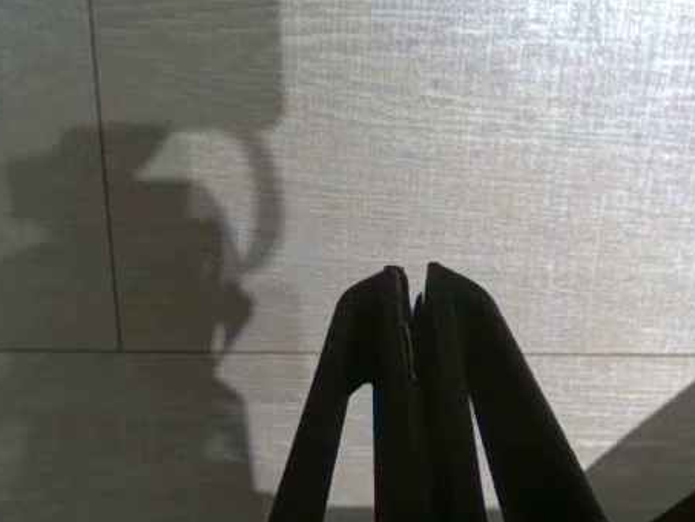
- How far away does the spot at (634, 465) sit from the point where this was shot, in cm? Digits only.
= 47.5
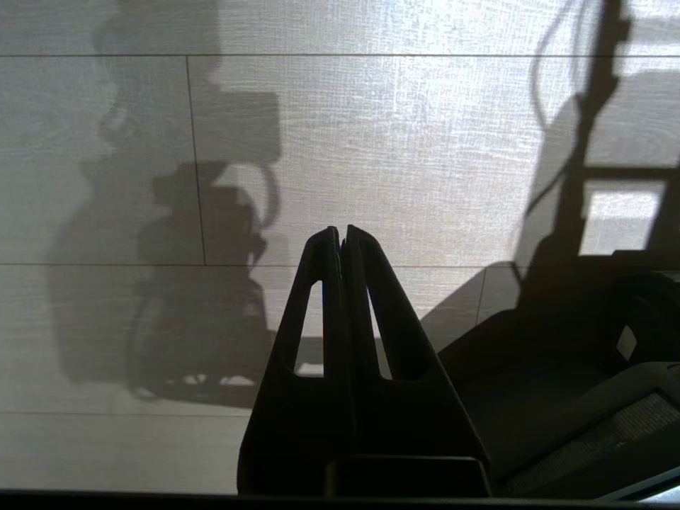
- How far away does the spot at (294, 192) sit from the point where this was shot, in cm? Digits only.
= 42.7
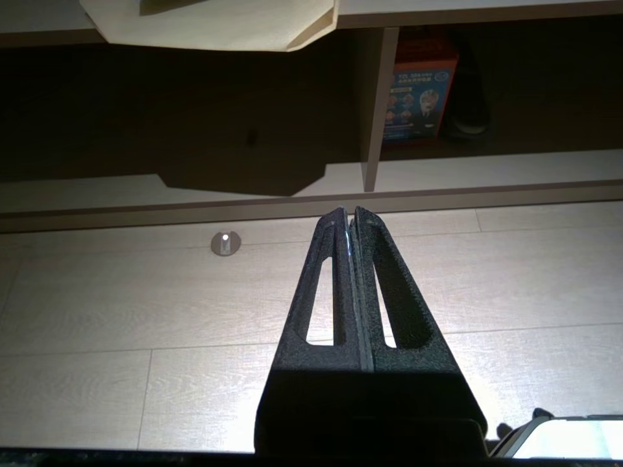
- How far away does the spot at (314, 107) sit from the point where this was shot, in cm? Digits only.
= 88.8
